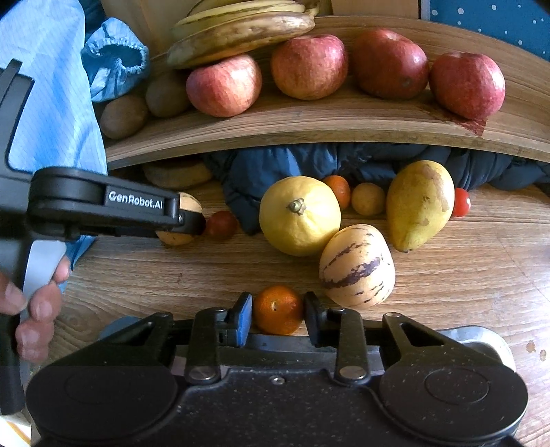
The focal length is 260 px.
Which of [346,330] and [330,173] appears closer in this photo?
[346,330]

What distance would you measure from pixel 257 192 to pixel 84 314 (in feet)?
0.698

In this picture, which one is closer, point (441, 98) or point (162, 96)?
point (441, 98)

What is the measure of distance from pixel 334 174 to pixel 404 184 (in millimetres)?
62

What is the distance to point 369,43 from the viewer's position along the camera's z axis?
0.499 ft

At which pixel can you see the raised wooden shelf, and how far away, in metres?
[309, 127], 0.178 metres

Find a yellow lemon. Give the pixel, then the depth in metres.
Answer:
[299,215], 0.144 metres

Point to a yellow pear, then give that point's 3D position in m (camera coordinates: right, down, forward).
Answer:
(419,203), at (0.093, -0.021, 0.150)

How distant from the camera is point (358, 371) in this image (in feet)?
0.181

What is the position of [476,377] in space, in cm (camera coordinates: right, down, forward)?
(5.1, 3.6, 4.3)

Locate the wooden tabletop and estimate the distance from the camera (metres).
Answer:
[446,275], 0.158 metres

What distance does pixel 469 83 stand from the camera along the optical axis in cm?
12.3

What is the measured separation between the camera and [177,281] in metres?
0.201

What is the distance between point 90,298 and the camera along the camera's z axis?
0.205 meters

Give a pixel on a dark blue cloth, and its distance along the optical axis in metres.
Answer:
(275, 164), 0.200 metres

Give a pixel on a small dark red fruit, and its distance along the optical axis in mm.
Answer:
(222, 224), 206 mm

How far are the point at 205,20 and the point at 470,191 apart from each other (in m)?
0.285

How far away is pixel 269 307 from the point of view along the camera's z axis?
0.433 ft

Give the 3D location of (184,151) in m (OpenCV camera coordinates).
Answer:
(-0.083, -0.074, 0.207)

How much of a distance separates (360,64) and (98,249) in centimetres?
32.4

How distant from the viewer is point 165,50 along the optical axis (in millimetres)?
219

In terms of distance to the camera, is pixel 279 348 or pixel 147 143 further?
pixel 147 143

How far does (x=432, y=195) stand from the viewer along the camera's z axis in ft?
0.479
